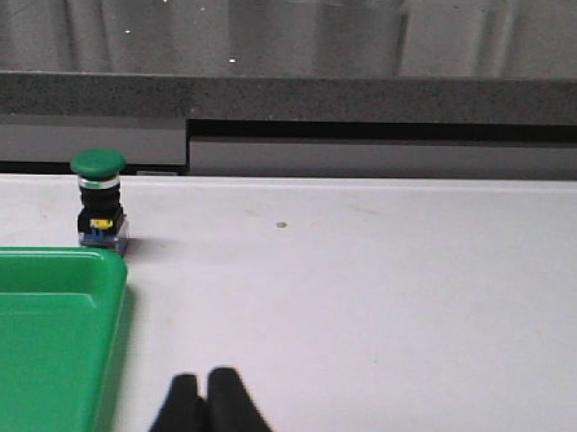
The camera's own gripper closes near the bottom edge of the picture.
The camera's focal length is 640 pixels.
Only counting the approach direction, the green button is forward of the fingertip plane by 33 cm.
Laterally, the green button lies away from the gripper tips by 8 cm to the left.
